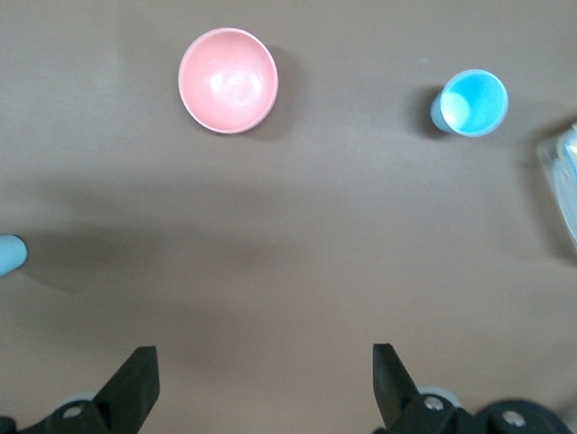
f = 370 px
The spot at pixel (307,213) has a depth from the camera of 555 mm.
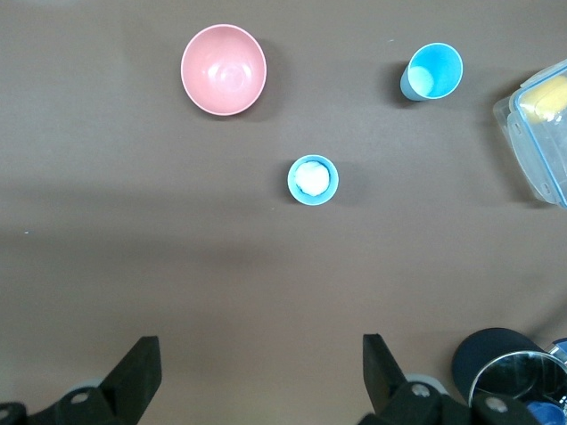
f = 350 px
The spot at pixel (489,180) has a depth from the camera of 580 mm.
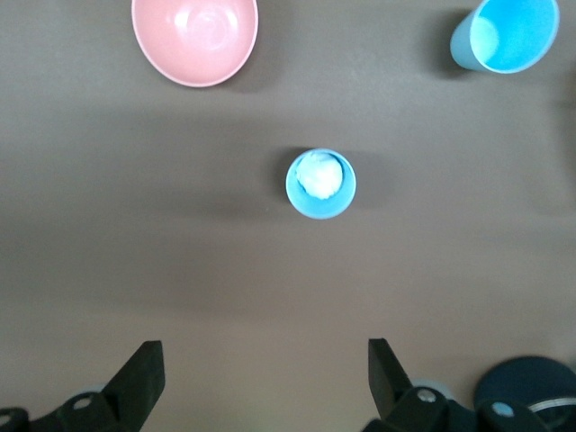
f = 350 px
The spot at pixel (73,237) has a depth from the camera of 511 mm.
